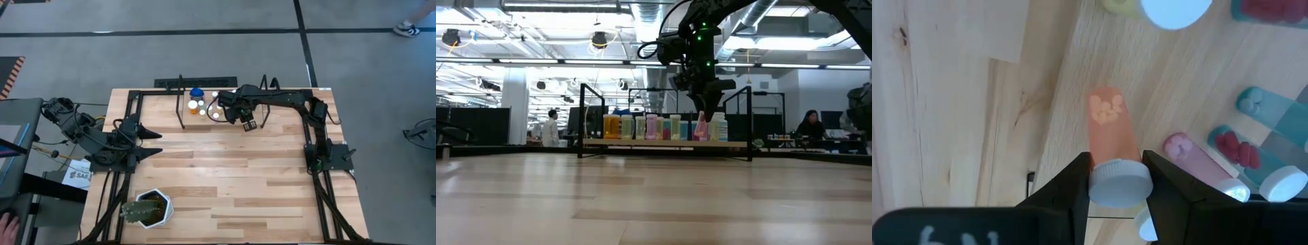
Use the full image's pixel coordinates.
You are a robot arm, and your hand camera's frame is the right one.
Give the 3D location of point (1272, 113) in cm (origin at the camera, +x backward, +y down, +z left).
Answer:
(-15.2, -0.8, -12.4)

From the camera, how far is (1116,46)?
5.21 inches

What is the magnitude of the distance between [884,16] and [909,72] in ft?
0.116

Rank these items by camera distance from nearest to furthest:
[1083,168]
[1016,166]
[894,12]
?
[1083,168]
[894,12]
[1016,166]

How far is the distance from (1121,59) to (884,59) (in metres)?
0.159

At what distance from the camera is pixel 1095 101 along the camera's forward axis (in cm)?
13.1

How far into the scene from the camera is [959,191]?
0.217 m

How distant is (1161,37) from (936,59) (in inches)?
6.08

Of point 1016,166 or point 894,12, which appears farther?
point 1016,166

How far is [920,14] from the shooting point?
5.52 inches

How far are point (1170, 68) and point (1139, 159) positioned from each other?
0.258 feet

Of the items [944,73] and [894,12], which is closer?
[894,12]

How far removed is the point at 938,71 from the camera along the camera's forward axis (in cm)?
15.9

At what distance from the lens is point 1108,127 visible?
0.108m

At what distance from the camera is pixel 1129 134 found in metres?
0.106

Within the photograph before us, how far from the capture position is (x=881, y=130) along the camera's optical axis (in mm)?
171

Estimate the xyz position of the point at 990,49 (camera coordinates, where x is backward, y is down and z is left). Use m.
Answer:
(-0.159, -0.054, 0.074)
